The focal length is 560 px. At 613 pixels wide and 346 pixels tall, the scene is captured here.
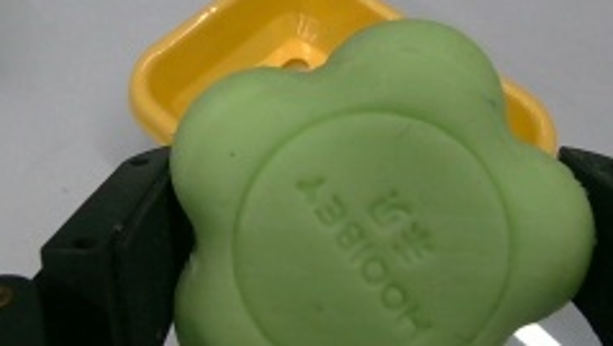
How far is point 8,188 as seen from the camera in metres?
0.211

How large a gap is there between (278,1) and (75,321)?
0.178 metres

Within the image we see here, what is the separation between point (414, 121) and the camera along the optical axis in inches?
2.74

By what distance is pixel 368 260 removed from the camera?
2.82 inches

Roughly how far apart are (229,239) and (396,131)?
0.026 m

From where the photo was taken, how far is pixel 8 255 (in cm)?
19.8

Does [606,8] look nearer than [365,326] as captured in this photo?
No

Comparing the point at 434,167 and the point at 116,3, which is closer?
the point at 434,167

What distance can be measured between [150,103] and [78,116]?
58mm

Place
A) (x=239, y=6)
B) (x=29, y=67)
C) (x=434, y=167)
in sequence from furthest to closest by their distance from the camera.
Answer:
(x=29, y=67) > (x=239, y=6) > (x=434, y=167)

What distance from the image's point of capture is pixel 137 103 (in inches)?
7.29

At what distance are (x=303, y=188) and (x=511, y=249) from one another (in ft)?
0.092

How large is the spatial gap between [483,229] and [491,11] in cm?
20.6

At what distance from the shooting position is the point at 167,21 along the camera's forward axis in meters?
0.250

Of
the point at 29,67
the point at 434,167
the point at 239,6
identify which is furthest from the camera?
the point at 29,67

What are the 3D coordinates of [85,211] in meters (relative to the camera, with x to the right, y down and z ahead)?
(-0.029, 0.005, 0.075)

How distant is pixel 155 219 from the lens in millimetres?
78

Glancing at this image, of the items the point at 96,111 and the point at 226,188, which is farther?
the point at 96,111

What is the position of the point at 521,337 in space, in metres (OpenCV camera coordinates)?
(0.070, 0.053, 0.180)

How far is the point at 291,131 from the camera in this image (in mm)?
71

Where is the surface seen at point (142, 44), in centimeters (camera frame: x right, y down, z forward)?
(-7.1, -5.6, 24.4)

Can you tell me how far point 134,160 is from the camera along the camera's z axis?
9.1cm
